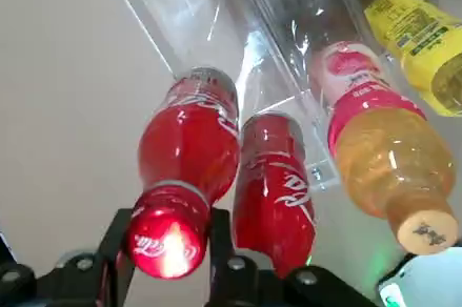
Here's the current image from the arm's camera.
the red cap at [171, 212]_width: 25 millimeters
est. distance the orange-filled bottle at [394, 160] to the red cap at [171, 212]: 159 millimeters
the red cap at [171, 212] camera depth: 131 millimeters
